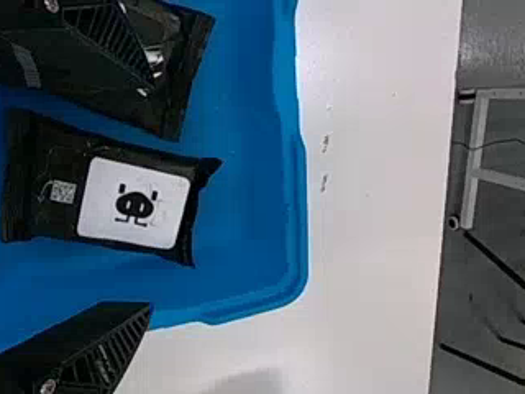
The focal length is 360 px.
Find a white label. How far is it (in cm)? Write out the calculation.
Pixel: (135, 196)
Edge pixels: (124, 242), (141, 168)
Apparent span = sqrt((141 - 124)**2 + (242 - 168)**2) = 76 px
Real span ~ 5.6 cm
Depth = focal length * real span / apparent span = 360 * 5.6 / 76 = 26.5 cm
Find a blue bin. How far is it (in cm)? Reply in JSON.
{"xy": [51, 276], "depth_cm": 27.0}
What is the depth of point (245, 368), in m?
0.363
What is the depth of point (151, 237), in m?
0.263
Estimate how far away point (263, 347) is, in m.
0.363
